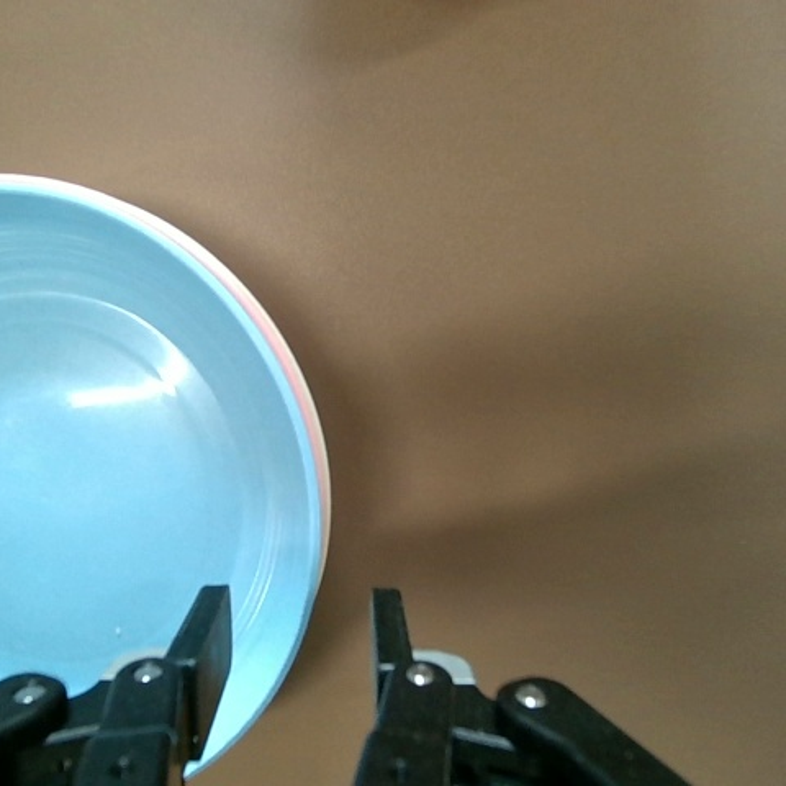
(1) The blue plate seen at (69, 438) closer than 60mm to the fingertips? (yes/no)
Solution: no
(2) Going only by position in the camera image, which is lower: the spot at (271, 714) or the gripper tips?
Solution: the spot at (271, 714)
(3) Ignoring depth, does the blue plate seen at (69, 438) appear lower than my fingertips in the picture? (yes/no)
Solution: no
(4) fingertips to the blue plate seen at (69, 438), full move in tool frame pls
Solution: left 86mm; up 38mm; forward 65mm
